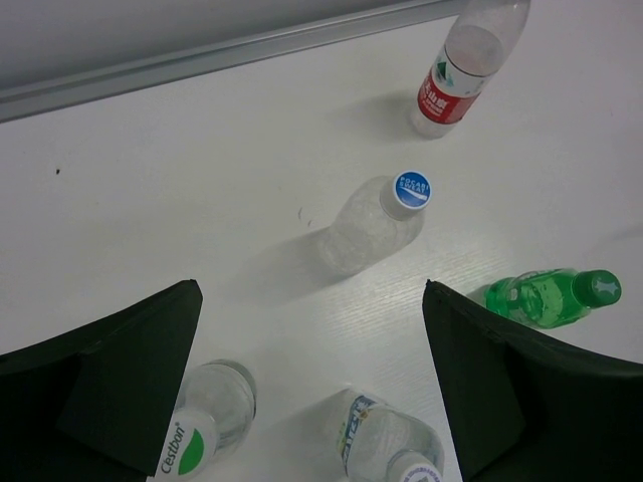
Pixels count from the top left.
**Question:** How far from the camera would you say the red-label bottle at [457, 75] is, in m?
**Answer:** About 0.40 m

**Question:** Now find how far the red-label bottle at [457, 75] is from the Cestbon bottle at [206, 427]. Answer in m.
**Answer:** About 0.39 m

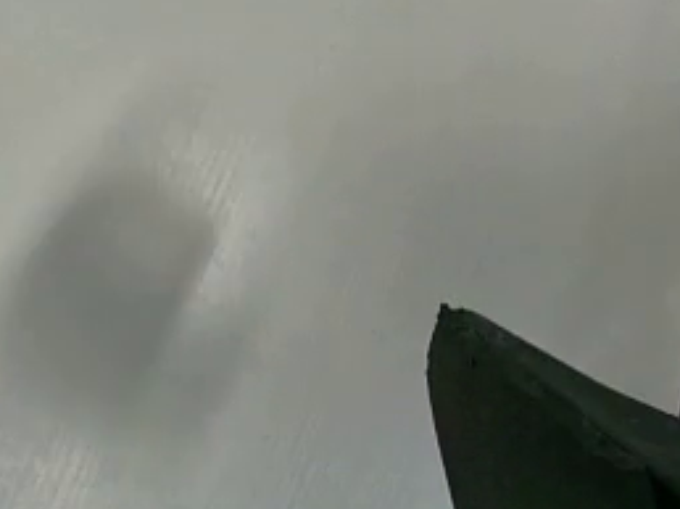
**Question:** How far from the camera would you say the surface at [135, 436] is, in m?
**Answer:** About 0.49 m

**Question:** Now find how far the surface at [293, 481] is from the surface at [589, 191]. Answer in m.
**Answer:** About 0.24 m

